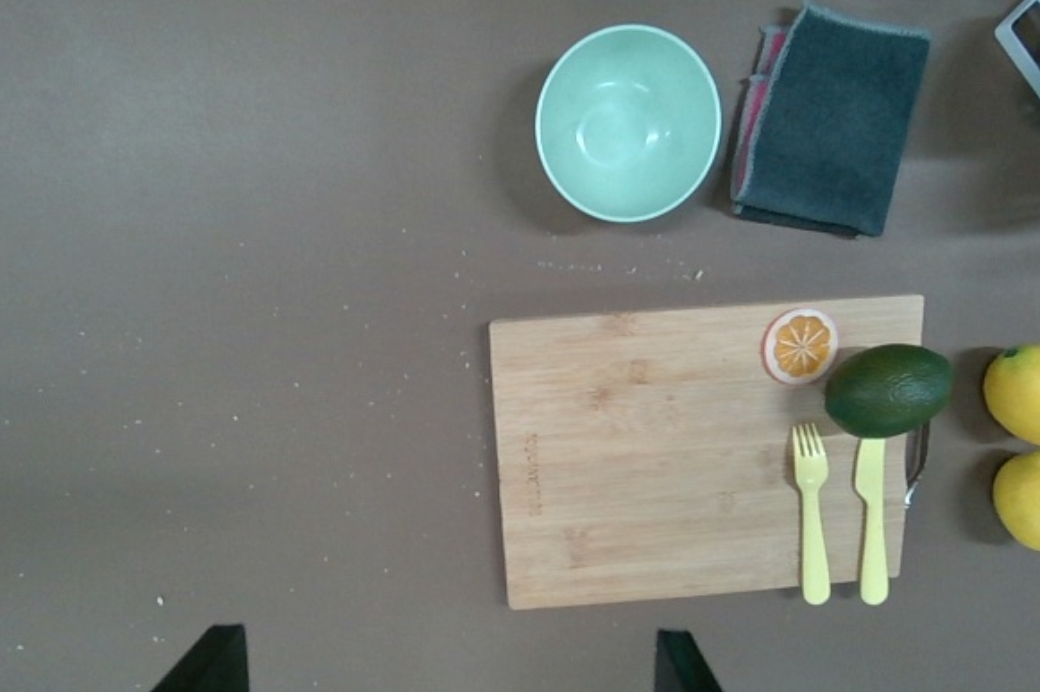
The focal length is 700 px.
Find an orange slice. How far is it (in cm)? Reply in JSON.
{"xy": [799, 346], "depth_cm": 51.5}
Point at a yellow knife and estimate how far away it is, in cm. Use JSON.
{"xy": [870, 453], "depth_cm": 53.9}
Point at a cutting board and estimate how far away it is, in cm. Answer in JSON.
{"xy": [645, 422], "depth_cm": 52.9}
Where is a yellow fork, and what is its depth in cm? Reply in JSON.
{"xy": [811, 467], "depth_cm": 53.1}
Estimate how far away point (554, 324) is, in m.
0.509
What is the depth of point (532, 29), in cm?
47.3
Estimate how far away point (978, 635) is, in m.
0.603
